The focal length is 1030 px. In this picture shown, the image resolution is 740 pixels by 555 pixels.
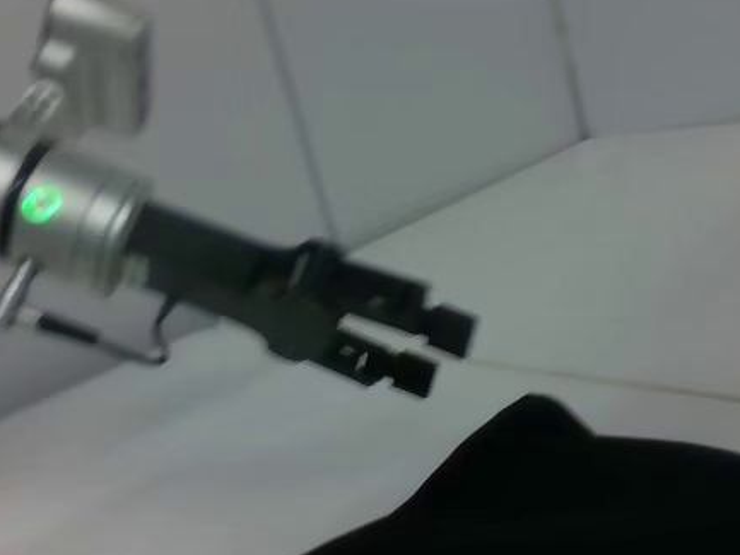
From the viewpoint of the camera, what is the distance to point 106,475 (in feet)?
2.169

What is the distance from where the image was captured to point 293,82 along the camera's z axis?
1.035m

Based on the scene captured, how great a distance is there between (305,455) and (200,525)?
0.081 metres

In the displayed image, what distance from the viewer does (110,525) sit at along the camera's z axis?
58.7cm

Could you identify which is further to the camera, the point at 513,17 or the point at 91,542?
the point at 513,17

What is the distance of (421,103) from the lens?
3.719 feet

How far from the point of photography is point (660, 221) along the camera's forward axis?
891 millimetres

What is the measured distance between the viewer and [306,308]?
47.2 cm

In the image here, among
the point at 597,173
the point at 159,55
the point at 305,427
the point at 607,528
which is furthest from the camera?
the point at 597,173

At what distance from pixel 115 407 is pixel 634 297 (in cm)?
39.2

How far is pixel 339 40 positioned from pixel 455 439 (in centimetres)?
59.2

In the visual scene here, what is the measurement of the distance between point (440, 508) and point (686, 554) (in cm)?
12.1

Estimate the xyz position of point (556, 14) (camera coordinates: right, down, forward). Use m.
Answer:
(0.220, -0.312, 1.236)

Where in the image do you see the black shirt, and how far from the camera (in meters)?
(597, 552), 0.426 meters

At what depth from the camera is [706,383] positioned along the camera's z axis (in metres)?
0.571

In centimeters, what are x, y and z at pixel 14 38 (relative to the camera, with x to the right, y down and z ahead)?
(-30.2, -20.4, 87.3)

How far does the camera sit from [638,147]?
3.879 ft

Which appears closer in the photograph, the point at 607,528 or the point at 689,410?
the point at 607,528
